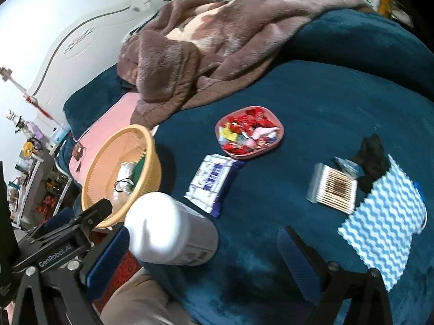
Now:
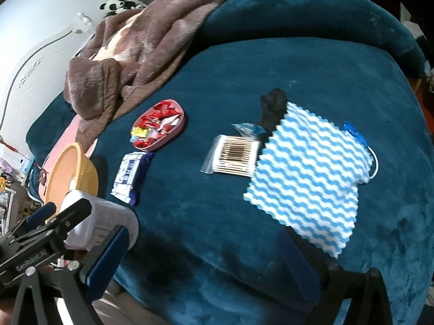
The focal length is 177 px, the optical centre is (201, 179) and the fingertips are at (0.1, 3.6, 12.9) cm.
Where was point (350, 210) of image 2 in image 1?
[405, 254]
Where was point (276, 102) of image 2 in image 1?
[376, 149]
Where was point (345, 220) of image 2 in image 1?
[401, 262]
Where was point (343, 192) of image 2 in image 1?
[405, 239]
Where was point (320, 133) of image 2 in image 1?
[403, 188]
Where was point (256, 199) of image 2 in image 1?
[348, 235]
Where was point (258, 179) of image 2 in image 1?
[355, 218]
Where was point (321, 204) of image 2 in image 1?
[390, 247]
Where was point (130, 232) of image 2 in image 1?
[210, 248]
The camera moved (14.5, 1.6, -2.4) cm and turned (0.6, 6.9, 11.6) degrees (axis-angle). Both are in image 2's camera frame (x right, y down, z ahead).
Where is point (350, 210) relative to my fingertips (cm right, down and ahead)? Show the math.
Match in image 1: (405, 254)
Lens distortion: too large to triangulate
Depth ~ 18.0 cm
Right of the camera ~ 21.0 cm
Down from the camera ~ 4.3 cm
Offset = (right, down, depth) - fingertips = (21.0, 4.3, 18.0) - (0.1, 3.6, 12.9) = (20.9, 0.7, 5.1) cm
Would closing now pinch that exact spot? no
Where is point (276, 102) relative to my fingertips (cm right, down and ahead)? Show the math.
Match in image 1: (376, 149)
Lens distortion: too large to triangulate
Depth ~ 25.1 cm
Right of the camera ~ 12.4 cm
Down from the camera ~ -12.6 cm
Offset = (right, down, depth) - fingertips = (12.4, -12.6, 25.1) - (0.1, 3.6, 12.9) = (12.3, -16.2, 12.2) cm
Would closing now pinch that exact spot? no
